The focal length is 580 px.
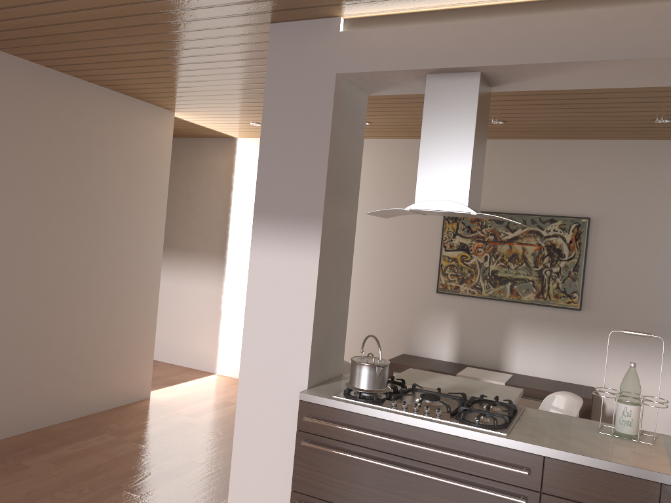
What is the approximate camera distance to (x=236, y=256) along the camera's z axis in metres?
6.56

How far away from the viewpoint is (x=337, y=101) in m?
2.82

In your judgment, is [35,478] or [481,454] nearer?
[481,454]

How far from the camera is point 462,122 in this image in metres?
2.59

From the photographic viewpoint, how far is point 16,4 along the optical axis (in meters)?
3.01

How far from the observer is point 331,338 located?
3.00m

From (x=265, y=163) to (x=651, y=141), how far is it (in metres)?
3.52

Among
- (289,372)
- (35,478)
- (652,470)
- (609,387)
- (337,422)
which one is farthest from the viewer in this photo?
(609,387)

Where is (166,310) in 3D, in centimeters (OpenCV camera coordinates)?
(-203, 71, 699)

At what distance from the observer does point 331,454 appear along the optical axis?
2.65 m

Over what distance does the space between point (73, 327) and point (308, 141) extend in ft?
9.50

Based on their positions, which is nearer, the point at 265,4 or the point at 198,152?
the point at 265,4

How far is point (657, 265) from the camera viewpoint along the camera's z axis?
187 inches

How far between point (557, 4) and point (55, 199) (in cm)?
368

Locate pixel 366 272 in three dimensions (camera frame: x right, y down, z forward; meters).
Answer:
(0.31, 0.21, 5.87)

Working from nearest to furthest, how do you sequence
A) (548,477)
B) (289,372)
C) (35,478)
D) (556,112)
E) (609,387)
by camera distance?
1. (548,477)
2. (289,372)
3. (35,478)
4. (556,112)
5. (609,387)

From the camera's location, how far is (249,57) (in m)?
3.54

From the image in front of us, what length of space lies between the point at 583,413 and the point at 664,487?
2534mm

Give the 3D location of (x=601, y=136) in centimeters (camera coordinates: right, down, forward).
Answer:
(221, -96, 483)

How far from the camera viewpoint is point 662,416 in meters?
4.71

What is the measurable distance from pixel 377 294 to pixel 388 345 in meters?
0.52

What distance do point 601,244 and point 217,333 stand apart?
162 inches

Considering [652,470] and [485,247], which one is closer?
[652,470]
